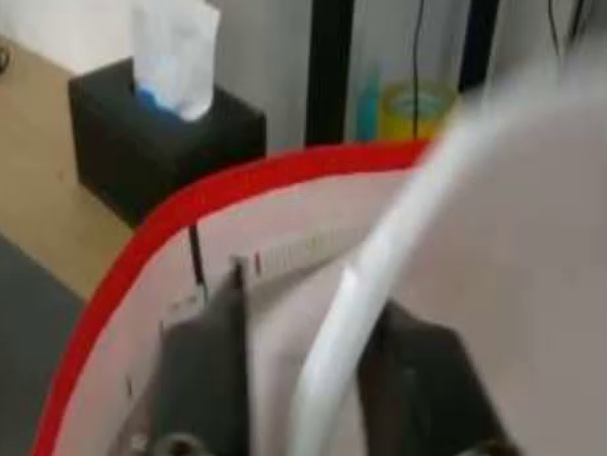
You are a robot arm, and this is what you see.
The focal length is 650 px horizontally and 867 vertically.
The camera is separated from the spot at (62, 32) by 989 millimeters.
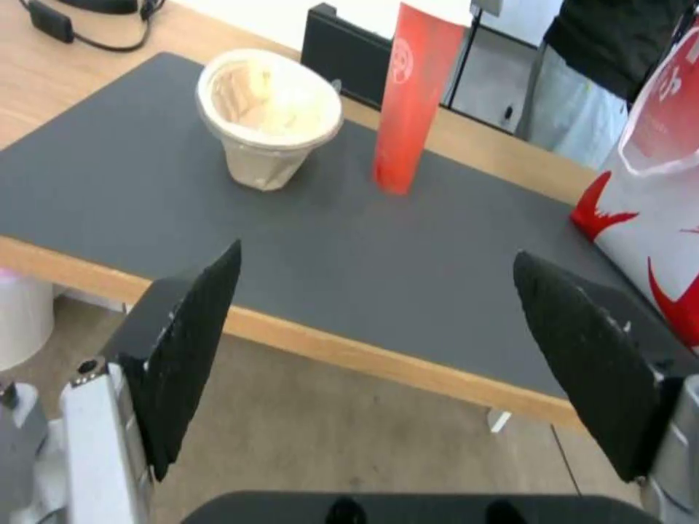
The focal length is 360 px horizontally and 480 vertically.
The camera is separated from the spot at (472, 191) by 562 millimeters.
